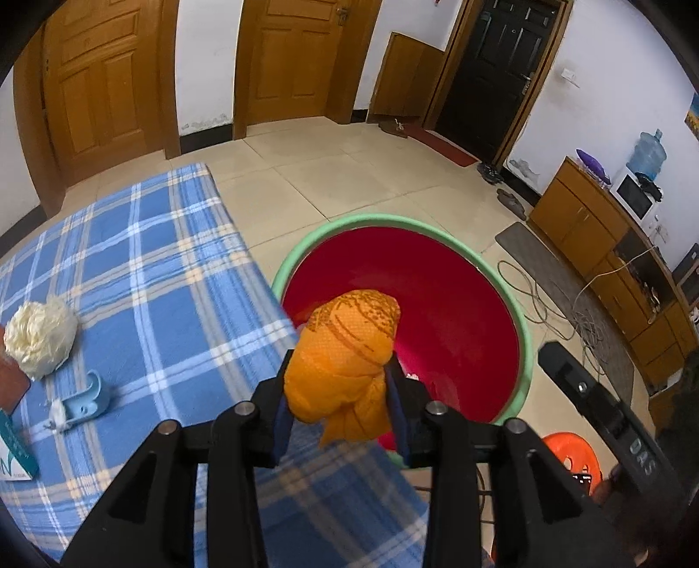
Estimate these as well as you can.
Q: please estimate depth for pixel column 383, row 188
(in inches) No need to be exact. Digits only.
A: 53
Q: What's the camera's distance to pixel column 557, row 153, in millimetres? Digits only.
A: 1402
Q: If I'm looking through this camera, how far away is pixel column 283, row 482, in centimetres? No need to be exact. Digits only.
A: 11
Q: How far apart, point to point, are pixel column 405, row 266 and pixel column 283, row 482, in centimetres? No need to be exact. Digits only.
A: 26
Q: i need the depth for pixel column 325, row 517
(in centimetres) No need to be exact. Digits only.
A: 10
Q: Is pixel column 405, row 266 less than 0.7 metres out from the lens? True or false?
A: True
